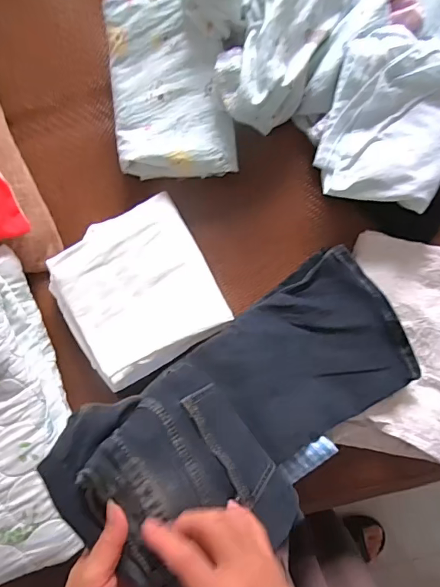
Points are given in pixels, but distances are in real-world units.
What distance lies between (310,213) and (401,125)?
16.6 cm

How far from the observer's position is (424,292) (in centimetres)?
68.7

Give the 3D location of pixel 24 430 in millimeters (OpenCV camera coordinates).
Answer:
(-255, 179, 583)

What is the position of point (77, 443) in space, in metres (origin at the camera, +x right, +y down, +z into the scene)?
(-0.113, 0.119, 0.354)

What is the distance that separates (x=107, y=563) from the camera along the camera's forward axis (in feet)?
1.105

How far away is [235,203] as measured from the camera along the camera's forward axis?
0.719m

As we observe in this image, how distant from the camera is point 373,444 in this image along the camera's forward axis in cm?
68.1

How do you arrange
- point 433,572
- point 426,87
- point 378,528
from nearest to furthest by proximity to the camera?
point 426,87 → point 378,528 → point 433,572

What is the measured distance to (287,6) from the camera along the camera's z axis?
2.073 ft

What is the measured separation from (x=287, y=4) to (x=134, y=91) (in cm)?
23.7

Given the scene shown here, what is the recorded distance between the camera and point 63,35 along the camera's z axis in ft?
2.482

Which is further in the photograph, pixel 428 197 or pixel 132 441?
pixel 428 197

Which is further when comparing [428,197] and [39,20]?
[39,20]

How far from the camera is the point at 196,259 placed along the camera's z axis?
70.1cm

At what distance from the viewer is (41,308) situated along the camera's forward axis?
2.376 ft

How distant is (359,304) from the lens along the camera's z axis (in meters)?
0.663

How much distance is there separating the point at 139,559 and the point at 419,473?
0.503 meters

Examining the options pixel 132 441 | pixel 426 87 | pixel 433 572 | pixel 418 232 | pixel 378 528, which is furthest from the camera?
pixel 433 572

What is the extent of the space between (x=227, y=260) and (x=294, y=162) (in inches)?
7.03

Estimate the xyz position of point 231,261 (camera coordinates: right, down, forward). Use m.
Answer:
(0.018, -0.049, 0.717)

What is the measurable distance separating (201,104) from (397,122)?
274 mm

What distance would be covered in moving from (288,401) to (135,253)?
30.8 centimetres

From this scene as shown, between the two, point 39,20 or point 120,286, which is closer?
point 120,286
